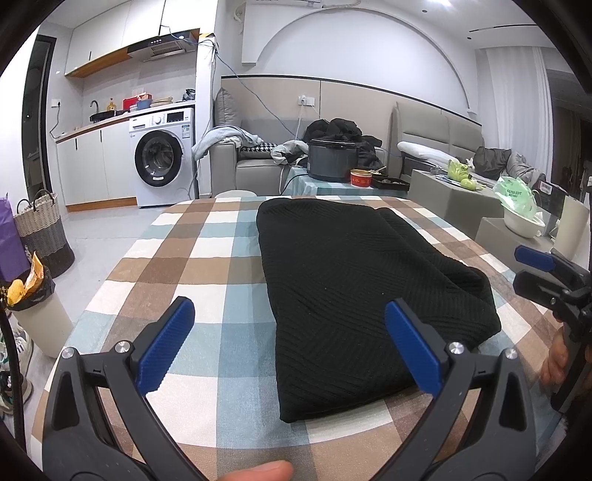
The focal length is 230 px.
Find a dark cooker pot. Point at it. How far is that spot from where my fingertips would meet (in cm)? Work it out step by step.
Where the fingertips would meet: at (287, 294), depth ≈ 13.1 cm
Dark cooker pot: at (333, 159), depth ≈ 116.6 cm
Forward = object depth - fingertip depth = 116.6 - 13.1 = 103.5 cm
Right of the fingertips ≈ 24.2 cm
Down from the fingertips ≈ -43.2 cm
Straight-line distance = sqrt(forward^2 + right^2 + down^2) = sqrt(103.5^2 + 24.2^2 + (-43.2)^2) = 114.7 cm
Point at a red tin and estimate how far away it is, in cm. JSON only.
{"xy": [362, 178], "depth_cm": 113.0}
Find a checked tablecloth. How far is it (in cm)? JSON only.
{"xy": [192, 259], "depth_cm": 34.0}
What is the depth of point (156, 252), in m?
0.352
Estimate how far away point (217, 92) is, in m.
1.825
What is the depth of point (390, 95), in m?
2.417
